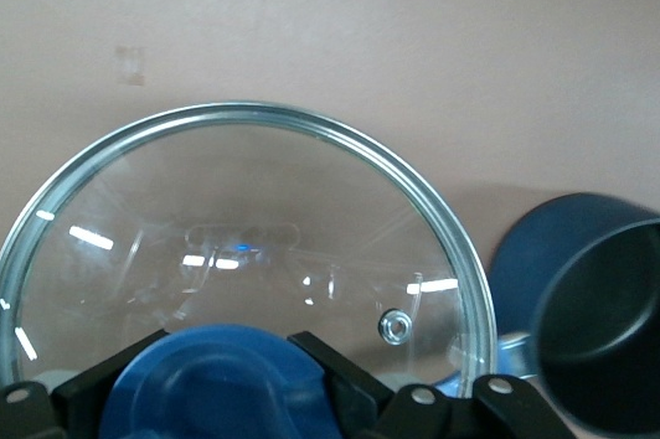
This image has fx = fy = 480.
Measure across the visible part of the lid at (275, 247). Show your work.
True size ≈ 16.2 cm
Endpoints: (3, 245), (472, 250)
Size in the image = √((472 - 3)² + (250 - 245)²) = 469 px
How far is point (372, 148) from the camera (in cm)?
16.4
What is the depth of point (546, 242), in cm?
35.2
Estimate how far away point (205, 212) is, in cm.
31.2
